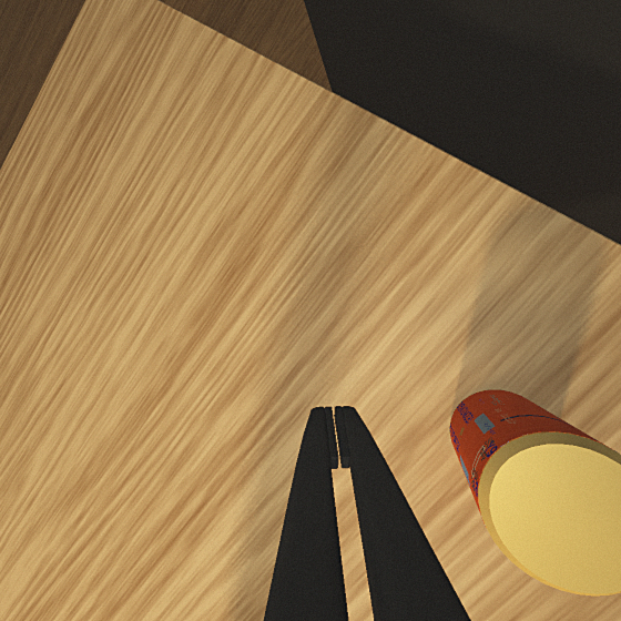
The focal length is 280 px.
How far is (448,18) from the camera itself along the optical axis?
516 mm

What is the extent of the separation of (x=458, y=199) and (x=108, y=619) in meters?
0.633

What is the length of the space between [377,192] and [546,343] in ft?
0.644

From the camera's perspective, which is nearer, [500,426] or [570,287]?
[500,426]

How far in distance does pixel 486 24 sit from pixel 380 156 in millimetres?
454

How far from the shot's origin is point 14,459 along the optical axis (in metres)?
0.433

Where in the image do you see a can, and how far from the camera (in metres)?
(542,490), 0.137 metres

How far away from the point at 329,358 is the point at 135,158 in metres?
0.378

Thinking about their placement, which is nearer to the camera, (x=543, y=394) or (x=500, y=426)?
(x=500, y=426)

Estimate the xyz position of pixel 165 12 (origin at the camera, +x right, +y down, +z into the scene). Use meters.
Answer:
(-0.196, -0.404, 0.386)

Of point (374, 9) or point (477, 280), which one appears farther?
point (374, 9)

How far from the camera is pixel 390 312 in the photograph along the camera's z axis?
0.886 ft

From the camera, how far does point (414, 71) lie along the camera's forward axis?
672 mm

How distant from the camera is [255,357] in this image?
1.026 ft

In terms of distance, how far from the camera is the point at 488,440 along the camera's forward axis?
0.529ft

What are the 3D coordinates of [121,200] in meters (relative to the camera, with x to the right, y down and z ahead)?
(-0.261, -0.152, 0.392)

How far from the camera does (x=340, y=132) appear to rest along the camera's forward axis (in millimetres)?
296

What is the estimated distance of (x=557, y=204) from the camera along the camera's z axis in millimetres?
738
